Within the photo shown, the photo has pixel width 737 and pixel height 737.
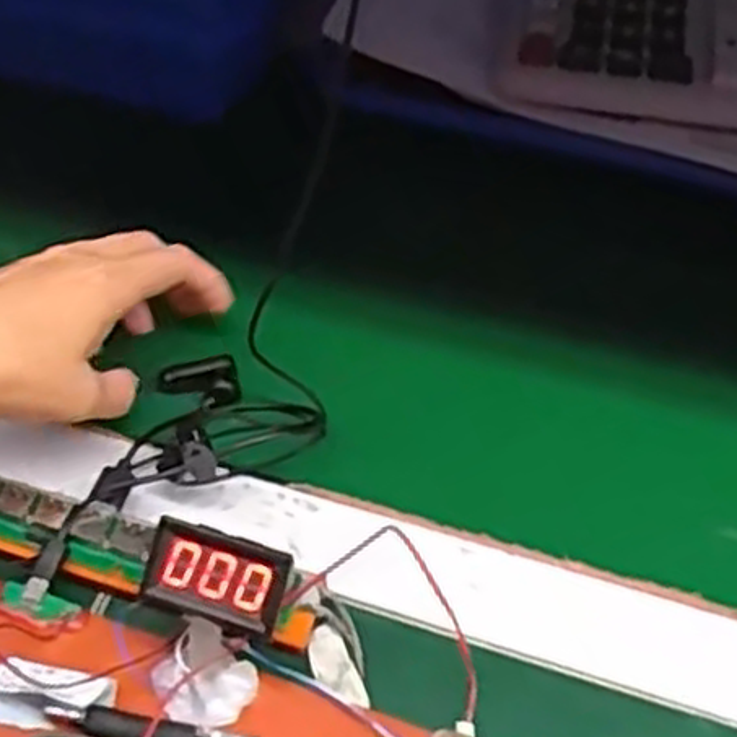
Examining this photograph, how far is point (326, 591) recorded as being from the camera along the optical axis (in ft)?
1.446

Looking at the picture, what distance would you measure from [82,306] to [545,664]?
0.224 metres

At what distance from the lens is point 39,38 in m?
0.597

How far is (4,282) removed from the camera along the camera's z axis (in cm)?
43.5

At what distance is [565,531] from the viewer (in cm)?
48.5

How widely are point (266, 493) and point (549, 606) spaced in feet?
0.396

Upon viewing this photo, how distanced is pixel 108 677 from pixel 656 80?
1.317 feet

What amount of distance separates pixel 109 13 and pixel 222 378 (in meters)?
0.219

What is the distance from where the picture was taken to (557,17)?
23.77 inches

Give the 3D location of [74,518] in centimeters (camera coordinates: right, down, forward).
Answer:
(-11.8, 5.9, 44.4)

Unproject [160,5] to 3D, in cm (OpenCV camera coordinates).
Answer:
(-11.0, -19.2, 56.2)

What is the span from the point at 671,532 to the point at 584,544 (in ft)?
0.115

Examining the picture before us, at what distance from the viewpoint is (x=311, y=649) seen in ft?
1.413

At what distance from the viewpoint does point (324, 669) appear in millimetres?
426

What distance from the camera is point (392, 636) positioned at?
449mm

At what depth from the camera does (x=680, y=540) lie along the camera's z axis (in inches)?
18.89

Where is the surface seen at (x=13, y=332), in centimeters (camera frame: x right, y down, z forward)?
(-13.9, -1.4, 42.4)
